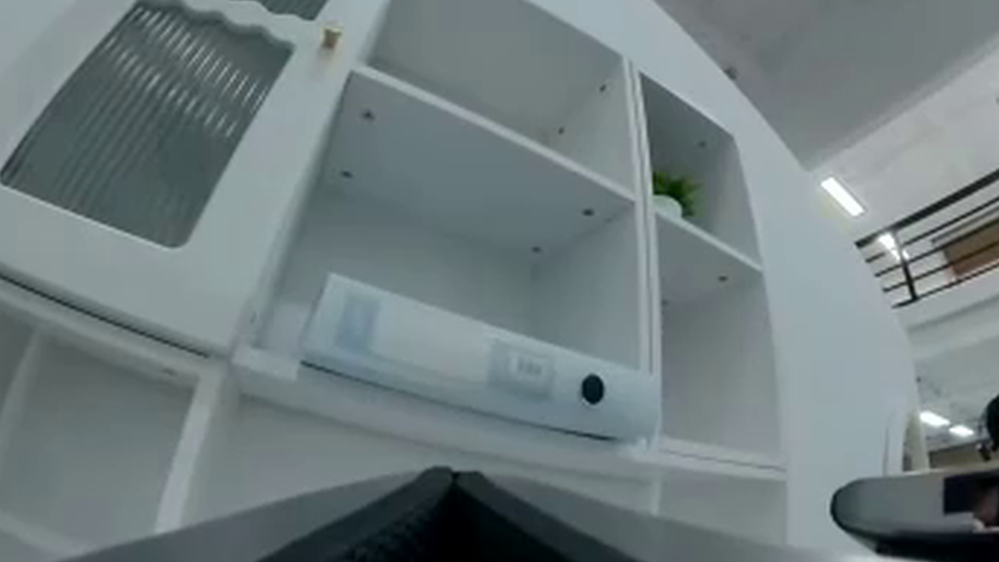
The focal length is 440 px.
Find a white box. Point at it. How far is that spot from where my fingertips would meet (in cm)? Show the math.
Where the fingertips would meet: pixel (470, 463), depth: about 11.0 cm
White box: pixel (467, 365), depth: about 32.0 cm
Forward = object depth - fingertip depth = 32.0 - 11.0 = 21.0 cm
Right of the fingertips: about 1.2 cm
Down from the fingertips: about 2.4 cm
Distance = sqrt(forward^2 + right^2 + down^2) = sqrt(21.0^2 + 1.2^2 + 2.4^2) = 21.2 cm
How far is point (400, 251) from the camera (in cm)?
64.5
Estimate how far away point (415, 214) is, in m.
0.66
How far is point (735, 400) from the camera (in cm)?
59.1
